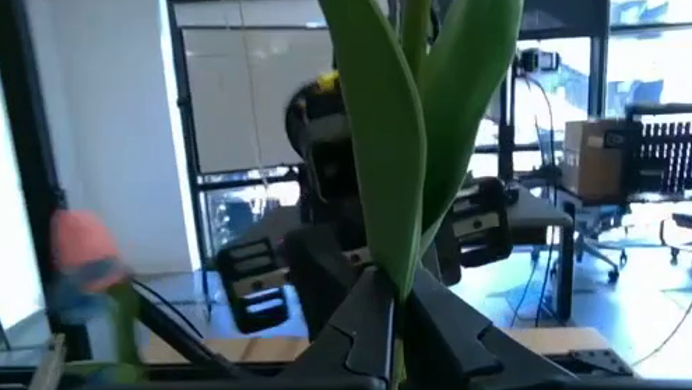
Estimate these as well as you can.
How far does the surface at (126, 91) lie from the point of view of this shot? 320.6cm
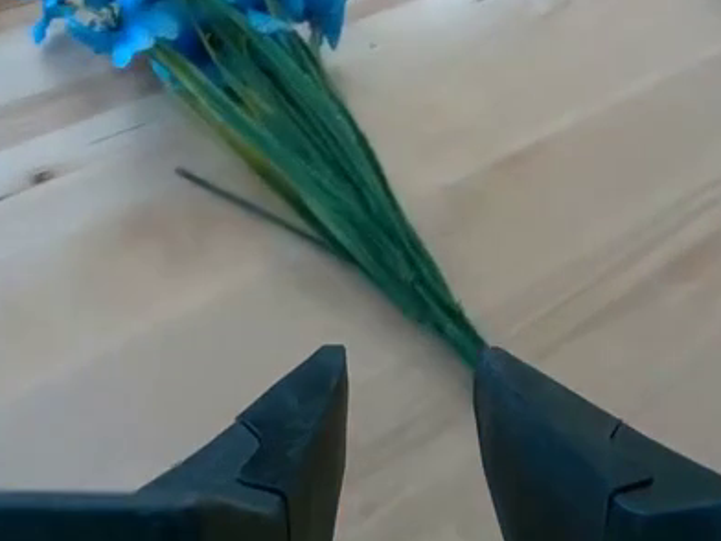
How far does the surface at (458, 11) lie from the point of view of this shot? 25.7cm
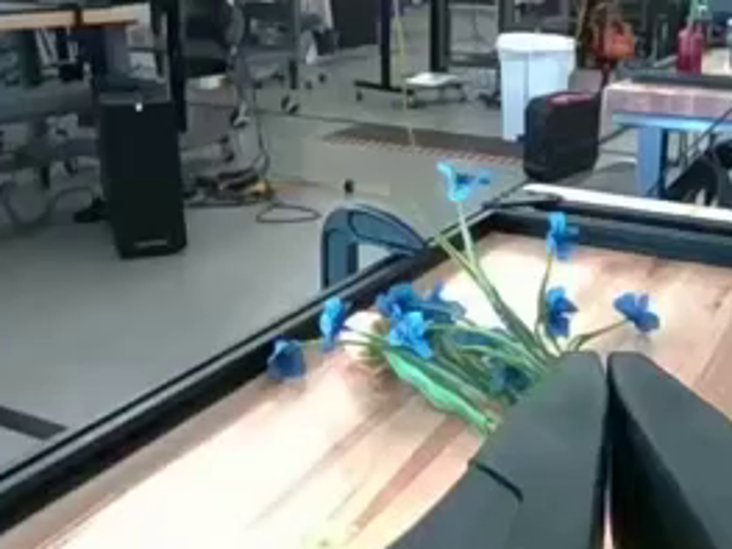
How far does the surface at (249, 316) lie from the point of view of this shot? 307.0cm
